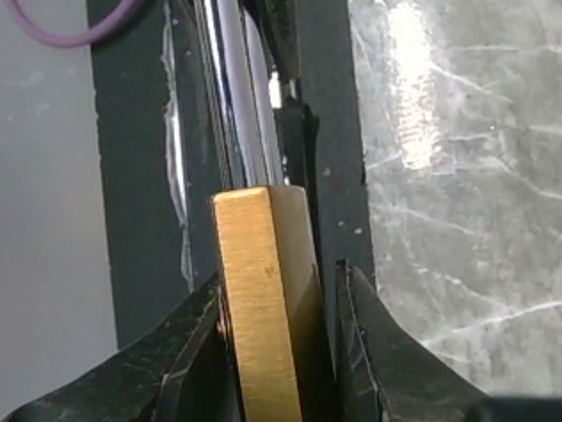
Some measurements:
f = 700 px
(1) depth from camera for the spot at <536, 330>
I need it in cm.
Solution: Roughly 31.2 cm.
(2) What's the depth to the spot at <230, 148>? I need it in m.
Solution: About 0.113 m from the camera.
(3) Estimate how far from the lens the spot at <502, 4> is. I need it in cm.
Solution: About 32.1 cm.
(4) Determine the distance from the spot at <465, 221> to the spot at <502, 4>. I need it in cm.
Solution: Somewhere around 10.3 cm.
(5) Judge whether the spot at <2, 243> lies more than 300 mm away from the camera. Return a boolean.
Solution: True
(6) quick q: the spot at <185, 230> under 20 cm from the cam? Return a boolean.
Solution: False
